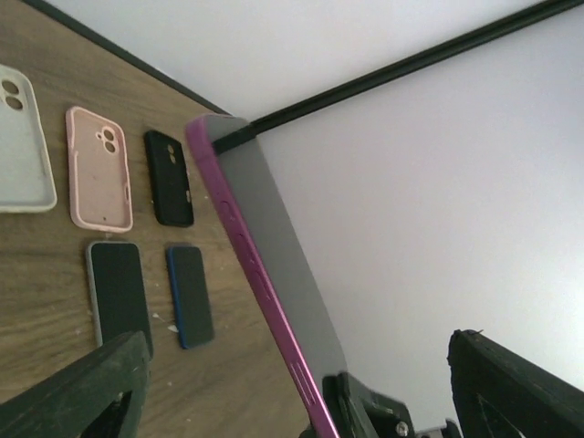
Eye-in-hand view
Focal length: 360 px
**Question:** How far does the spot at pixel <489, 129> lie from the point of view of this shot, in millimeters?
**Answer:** 782 millimeters

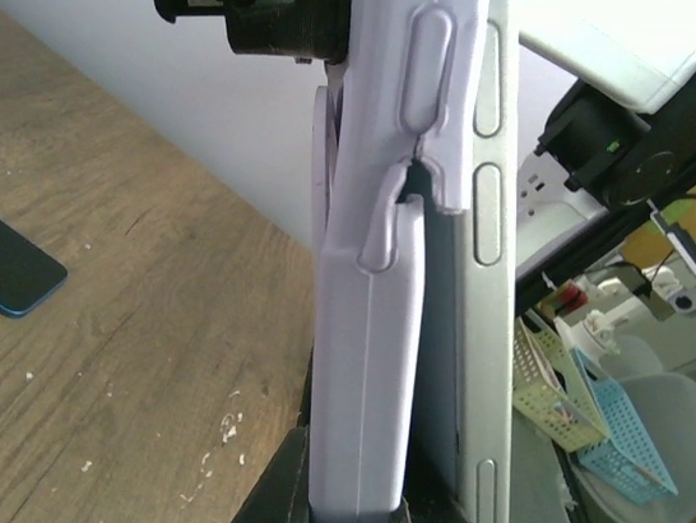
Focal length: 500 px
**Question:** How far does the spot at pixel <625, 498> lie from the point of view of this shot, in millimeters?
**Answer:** 983 millimeters

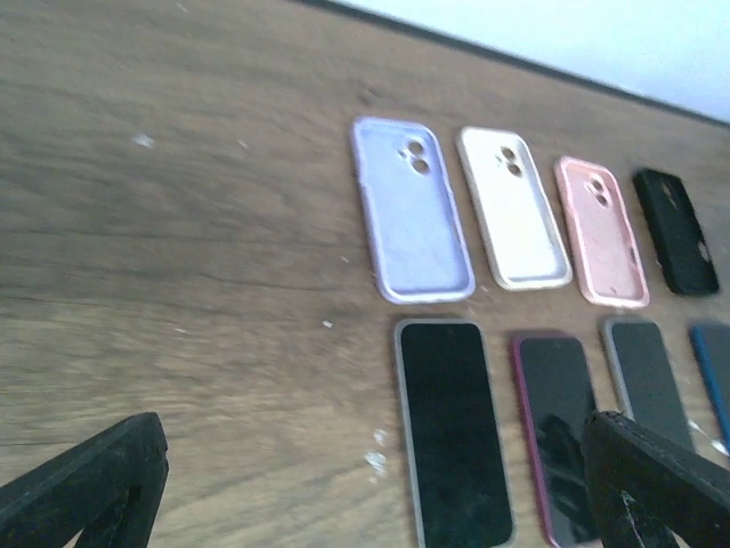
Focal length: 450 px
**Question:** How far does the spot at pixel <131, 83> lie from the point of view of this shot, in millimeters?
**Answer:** 293 millimeters

